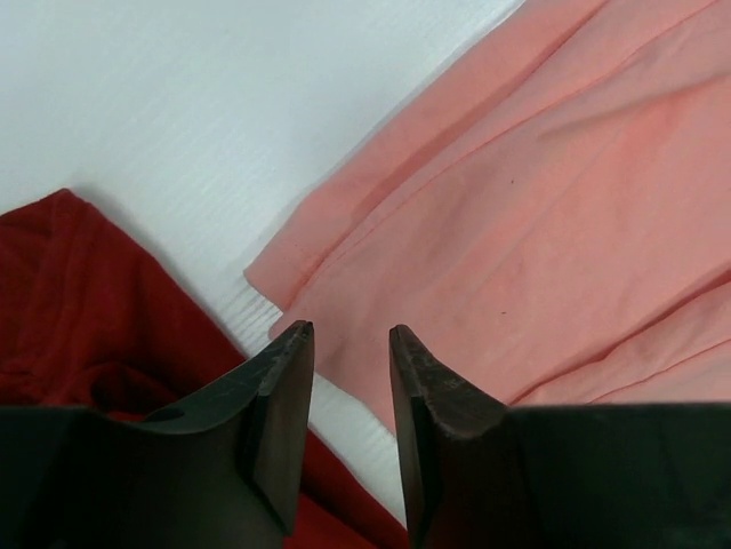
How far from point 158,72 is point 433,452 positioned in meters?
0.182

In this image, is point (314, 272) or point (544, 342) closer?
point (314, 272)

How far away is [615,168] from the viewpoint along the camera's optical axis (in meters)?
0.180

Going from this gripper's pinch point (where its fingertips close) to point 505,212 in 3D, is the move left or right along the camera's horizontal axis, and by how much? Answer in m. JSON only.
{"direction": "right", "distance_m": 0.061}

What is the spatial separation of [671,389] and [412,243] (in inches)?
5.23

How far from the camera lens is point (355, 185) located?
180 millimetres

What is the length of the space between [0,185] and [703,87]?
0.288m

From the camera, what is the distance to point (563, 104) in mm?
168

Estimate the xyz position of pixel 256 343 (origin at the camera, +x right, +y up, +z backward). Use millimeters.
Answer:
(-50, -28, -199)

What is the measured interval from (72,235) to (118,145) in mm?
41

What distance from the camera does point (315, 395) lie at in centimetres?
20.5

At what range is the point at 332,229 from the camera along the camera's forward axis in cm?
17.8

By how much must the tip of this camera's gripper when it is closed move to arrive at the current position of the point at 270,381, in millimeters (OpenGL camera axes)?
(-15, -5, 54)

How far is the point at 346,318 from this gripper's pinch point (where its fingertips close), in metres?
0.034

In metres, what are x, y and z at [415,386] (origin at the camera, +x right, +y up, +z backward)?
(0.010, -0.022, -0.093)

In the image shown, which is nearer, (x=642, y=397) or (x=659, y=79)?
(x=659, y=79)

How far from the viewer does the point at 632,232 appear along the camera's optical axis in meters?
0.188

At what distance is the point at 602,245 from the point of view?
0.622 ft

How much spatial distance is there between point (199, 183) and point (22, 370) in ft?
0.361

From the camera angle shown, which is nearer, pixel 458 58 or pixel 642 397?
pixel 458 58

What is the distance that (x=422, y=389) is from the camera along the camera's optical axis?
3.51 inches

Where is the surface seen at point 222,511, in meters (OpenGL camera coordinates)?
(-0.022, -0.035, -0.068)

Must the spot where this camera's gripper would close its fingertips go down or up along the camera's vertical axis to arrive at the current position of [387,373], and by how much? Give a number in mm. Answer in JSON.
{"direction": "down", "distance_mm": 25}

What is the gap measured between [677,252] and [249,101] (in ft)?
0.623

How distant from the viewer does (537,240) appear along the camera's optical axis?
190 millimetres
